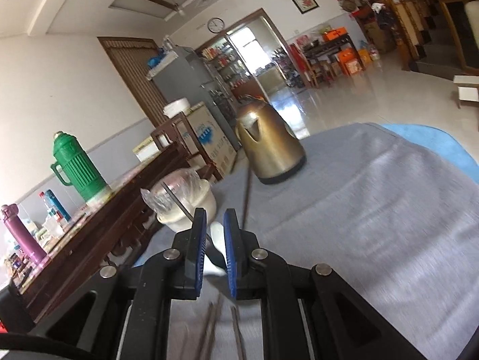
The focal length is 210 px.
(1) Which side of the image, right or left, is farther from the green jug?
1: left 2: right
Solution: 2: right
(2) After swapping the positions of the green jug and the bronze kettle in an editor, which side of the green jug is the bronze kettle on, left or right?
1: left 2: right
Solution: 1: left
